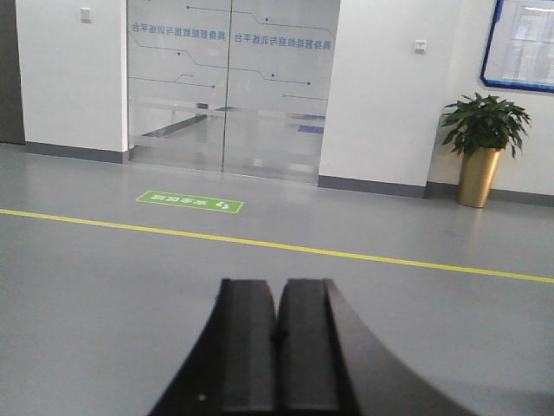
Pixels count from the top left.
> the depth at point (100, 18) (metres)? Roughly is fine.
about 3.7m
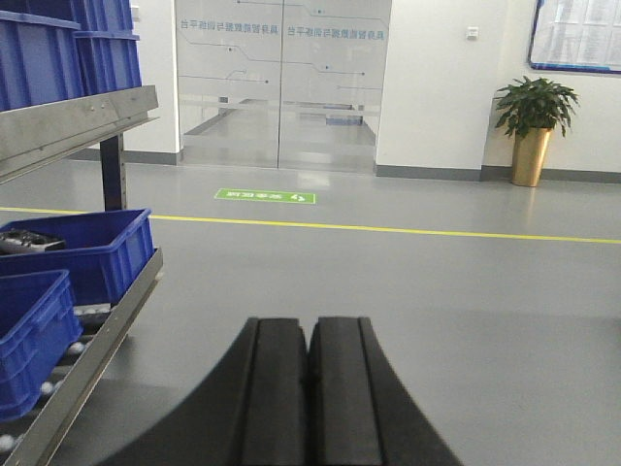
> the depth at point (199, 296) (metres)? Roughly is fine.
about 2.1m
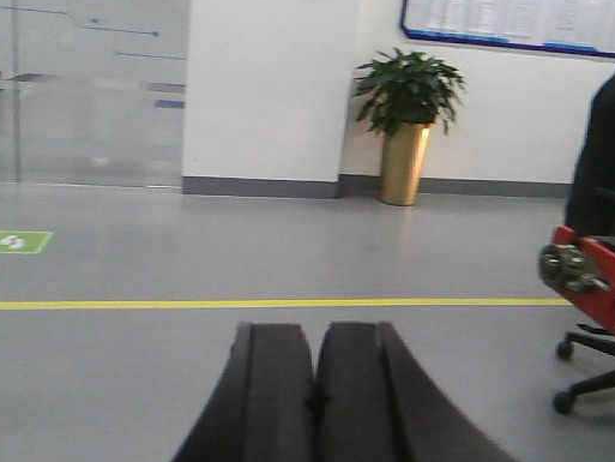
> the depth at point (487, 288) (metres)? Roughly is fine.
about 2.5m
